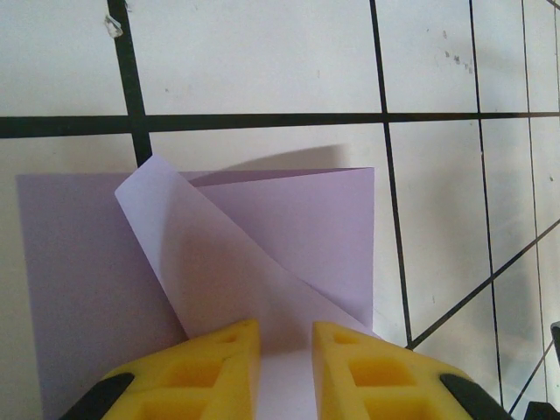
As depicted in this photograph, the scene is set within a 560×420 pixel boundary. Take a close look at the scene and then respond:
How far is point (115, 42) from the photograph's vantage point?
0.247ft

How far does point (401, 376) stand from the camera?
0.225 feet

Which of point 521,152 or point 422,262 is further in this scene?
point 521,152

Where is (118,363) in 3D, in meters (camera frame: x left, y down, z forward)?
(0.035, 0.033, 0.076)

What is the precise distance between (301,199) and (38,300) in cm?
6.8

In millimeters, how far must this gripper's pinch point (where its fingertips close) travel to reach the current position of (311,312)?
12

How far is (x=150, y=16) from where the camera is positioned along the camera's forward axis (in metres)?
0.080

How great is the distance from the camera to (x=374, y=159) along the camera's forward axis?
137mm

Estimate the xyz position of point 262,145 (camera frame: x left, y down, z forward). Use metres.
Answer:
(0.005, -0.019, 0.101)

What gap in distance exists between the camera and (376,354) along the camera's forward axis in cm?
7.1

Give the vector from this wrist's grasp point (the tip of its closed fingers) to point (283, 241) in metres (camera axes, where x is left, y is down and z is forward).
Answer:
(0.000, -0.026, 0.005)

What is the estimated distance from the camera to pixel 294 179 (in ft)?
0.336

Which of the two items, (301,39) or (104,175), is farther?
(301,39)

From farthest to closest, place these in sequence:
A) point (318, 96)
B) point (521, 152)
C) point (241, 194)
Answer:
point (521, 152) > point (318, 96) > point (241, 194)

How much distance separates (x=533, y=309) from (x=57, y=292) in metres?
0.325

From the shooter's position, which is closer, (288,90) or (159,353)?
(159,353)

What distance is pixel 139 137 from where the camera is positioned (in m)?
0.079

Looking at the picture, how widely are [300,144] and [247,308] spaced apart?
0.174 ft

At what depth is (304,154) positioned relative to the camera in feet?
0.367

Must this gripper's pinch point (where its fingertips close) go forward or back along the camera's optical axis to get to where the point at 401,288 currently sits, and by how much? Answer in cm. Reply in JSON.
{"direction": "forward", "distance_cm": 5.5}

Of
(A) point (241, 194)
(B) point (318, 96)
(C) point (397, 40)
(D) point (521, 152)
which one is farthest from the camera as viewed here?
(D) point (521, 152)

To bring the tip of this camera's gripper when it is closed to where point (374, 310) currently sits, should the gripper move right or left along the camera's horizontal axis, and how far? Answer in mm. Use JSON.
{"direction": "right", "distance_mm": 36}

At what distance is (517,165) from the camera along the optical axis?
0.250m

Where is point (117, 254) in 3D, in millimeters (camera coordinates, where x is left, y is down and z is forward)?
(35, 9, 76)

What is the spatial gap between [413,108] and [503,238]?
0.435ft

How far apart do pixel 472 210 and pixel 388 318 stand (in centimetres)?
9.6

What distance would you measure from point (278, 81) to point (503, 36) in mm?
214
